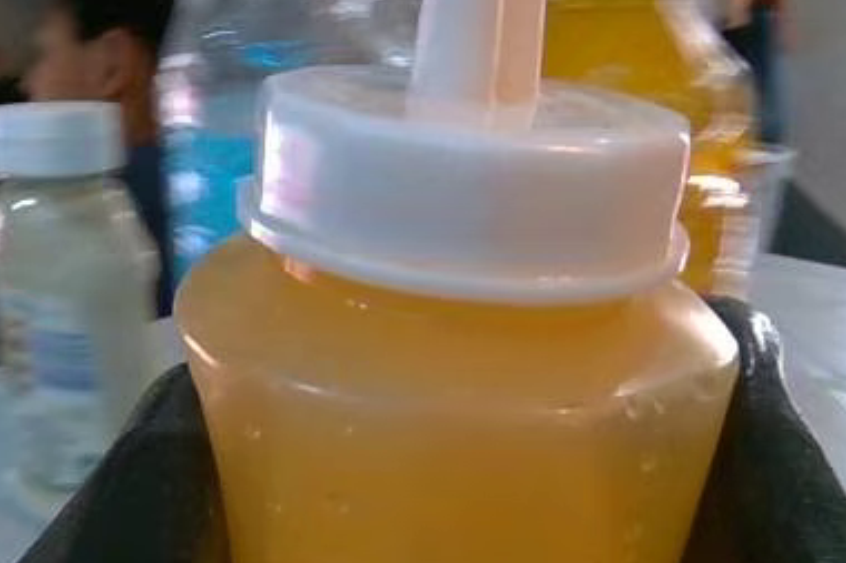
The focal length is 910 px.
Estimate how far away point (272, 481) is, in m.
0.066
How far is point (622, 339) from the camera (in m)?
0.066
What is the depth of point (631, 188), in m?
0.062
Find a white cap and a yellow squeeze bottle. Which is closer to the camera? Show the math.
White cap: at (54, 139), depth ≈ 27.0 cm
Yellow squeeze bottle: at (628, 32), depth ≈ 14.0 cm
Compare the depths: 14.0 < 27.0
Answer: yellow squeeze bottle
